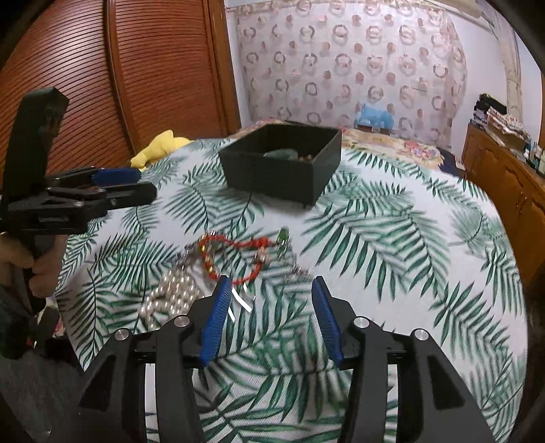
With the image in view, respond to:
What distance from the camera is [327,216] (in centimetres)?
22.1

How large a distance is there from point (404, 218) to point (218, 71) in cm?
148.5

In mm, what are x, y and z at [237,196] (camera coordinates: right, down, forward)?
(-45, -44, 271)

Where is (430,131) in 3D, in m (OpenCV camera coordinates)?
(1.492, -0.929, 1.381)

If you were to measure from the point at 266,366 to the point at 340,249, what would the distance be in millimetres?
119

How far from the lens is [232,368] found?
0.120 m

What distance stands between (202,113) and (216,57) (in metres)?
0.443

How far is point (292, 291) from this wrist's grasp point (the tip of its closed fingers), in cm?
3.9

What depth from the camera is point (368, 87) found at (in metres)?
1.471

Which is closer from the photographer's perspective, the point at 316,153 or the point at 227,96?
the point at 316,153

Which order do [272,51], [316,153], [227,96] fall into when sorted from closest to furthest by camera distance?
1. [316,153]
2. [227,96]
3. [272,51]

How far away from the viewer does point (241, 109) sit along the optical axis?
2.199 metres

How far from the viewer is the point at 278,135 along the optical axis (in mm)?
322

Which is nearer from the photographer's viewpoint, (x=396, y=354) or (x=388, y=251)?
(x=396, y=354)

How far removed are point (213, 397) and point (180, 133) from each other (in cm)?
125.6

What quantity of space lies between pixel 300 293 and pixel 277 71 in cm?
229.7

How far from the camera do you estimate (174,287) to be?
0.169 meters

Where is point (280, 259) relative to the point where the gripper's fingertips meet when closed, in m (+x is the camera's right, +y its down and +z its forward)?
(0.006, -0.010, 0.058)

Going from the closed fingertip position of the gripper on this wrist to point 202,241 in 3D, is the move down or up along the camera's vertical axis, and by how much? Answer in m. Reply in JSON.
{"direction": "up", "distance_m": 0.025}

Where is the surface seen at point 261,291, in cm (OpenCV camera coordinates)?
(-0.8, 5.0, 16.6)

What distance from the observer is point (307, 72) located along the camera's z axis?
63.40 inches

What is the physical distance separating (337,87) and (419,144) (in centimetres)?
103.3

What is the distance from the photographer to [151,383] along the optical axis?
0.348 ft

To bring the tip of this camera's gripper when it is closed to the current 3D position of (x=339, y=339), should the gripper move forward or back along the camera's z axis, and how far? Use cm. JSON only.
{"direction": "back", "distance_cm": 6.2}

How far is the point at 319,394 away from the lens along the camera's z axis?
10.1 centimetres

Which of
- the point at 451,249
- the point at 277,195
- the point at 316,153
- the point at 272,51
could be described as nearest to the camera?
the point at 451,249

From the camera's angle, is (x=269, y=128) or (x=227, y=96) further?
(x=227, y=96)
